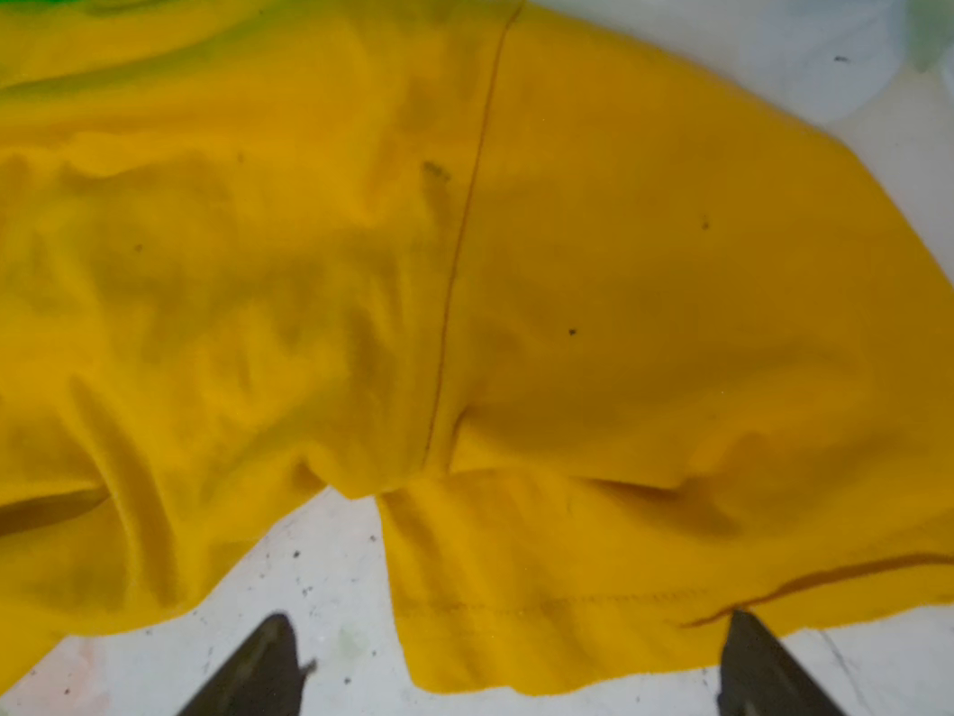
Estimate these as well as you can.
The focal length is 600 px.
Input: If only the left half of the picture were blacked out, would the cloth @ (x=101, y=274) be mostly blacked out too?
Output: Yes
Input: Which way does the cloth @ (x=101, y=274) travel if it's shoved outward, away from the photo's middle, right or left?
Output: Left
